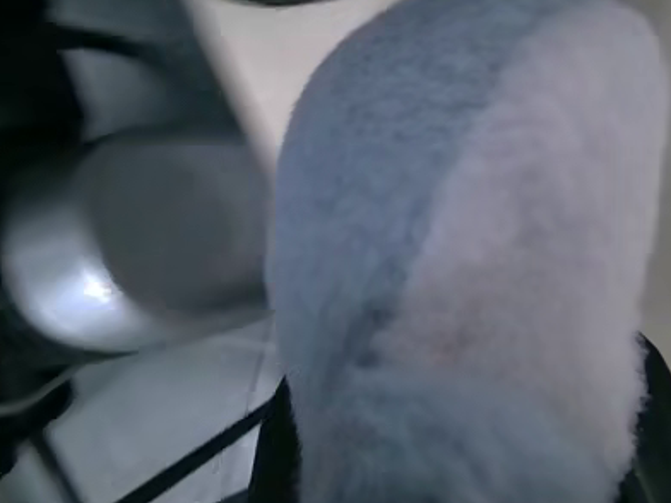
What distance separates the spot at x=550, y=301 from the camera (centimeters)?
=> approx. 7.7 cm
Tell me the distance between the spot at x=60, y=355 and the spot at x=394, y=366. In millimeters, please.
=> approx. 214 mm
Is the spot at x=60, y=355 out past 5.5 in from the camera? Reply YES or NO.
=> YES
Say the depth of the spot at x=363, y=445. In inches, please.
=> approx. 2.9 in
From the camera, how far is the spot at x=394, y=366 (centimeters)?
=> approx. 7.5 cm
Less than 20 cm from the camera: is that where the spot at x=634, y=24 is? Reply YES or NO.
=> YES
